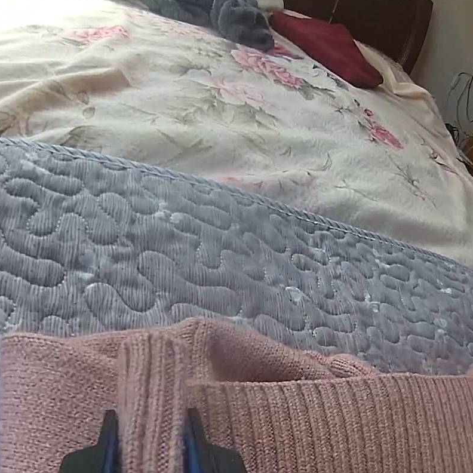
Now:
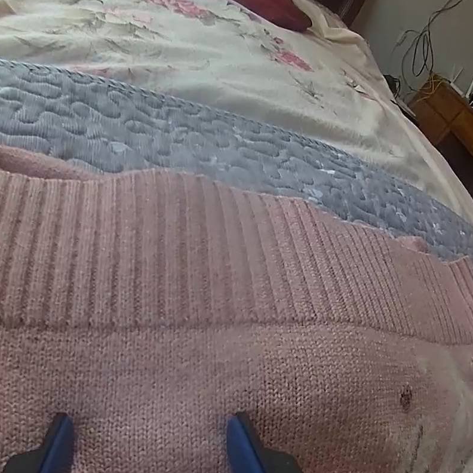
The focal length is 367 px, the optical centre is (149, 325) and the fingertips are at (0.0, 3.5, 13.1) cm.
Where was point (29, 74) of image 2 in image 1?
[193, 193]
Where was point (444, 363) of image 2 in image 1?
out of view
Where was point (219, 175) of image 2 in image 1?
[376, 318]
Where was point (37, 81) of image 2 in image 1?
[204, 203]
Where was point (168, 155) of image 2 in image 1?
[333, 298]
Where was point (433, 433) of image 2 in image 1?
out of view
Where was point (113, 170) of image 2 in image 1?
[297, 329]
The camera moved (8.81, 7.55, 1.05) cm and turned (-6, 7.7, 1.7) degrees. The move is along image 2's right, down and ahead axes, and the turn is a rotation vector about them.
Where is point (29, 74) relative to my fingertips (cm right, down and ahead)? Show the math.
Match in image 1: (193, 193)
Lens distortion: too large to triangulate
Estimated depth ≈ 22.4 cm
Right of the camera ≈ -9.3 cm
Down from the camera ≈ -19.4 cm
From the fingertips = (right, down, depth) - fingertips = (-9.3, -19.4, 22.4) - (0.0, 3.5, 13.1) = (-9.3, -22.9, 9.3) cm
Between the fingers? no
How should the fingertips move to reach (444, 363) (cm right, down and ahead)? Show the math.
Match in image 1: out of view, so can't triangulate
Estimated depth ≈ 17.4 cm
Right of the camera ≈ 18.4 cm
Down from the camera ≈ 2.3 cm
From the fingertips = (right, down, depth) - fingertips = (18.4, 2.3, 17.4) - (0.0, 3.5, 13.1) = (18.4, -1.2, 4.3) cm
Between the fingers? no
